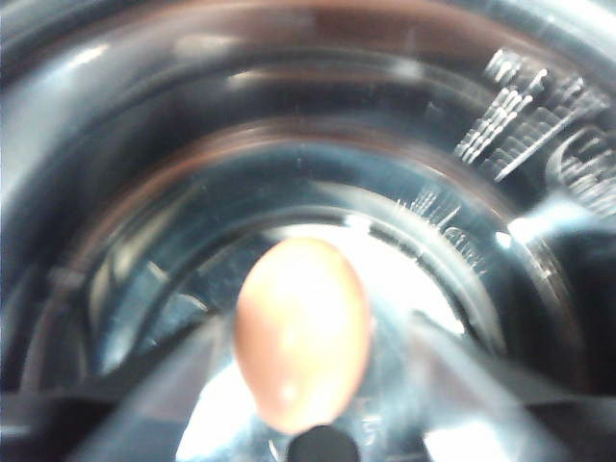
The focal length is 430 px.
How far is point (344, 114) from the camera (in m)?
0.148
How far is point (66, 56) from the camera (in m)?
0.105
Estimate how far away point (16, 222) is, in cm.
12.4
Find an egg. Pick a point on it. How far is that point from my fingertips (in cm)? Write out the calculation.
Where the fingertips would meet: pixel (315, 313), depth ~ 13.4 cm
Egg: pixel (302, 318), depth ~ 11.3 cm
Forward = object depth - fingertip depth = 11.3 - 13.4 = -2.1 cm
Right of the fingertips ~ -0.3 cm
Down from the fingertips ~ -0.3 cm
Straight-line distance = sqrt(forward**2 + right**2 + down**2) = sqrt((-2.1)**2 + (-0.3)**2 + (-0.3)**2) = 2.1 cm
